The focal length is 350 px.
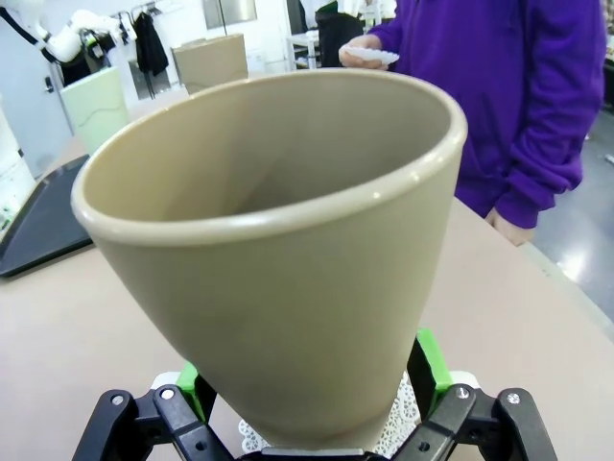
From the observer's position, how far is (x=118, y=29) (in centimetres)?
76.0

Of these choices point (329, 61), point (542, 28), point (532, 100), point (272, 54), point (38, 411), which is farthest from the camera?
point (272, 54)

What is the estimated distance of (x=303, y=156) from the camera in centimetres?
11.2

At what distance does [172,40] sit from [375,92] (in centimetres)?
429.3

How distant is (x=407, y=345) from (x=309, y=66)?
3.174 meters

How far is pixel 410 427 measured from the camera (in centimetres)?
15.5

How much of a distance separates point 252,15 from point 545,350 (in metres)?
4.466

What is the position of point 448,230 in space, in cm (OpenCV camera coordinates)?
(11.1, -0.7, 27.0)

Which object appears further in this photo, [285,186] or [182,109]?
[285,186]

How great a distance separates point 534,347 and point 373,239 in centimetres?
18.8

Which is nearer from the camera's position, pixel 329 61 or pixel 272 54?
pixel 329 61

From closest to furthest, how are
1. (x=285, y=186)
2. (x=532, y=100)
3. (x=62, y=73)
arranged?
(x=285, y=186), (x=532, y=100), (x=62, y=73)

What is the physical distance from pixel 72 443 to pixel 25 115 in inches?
176.61

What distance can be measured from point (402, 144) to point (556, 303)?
0.623 feet

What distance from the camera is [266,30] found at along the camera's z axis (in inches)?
147.01

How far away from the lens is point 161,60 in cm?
318.1

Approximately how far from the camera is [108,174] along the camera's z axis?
0.227ft

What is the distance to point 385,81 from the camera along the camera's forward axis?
0.088 metres

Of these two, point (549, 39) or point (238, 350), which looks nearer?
point (238, 350)

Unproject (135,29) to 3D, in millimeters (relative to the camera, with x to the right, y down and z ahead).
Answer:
(-1931, -2286, 2961)

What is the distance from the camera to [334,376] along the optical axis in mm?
72

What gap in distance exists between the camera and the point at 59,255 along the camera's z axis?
0.321 meters

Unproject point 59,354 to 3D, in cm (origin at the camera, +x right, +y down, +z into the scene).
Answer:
(-20.3, 9.3, 21.5)
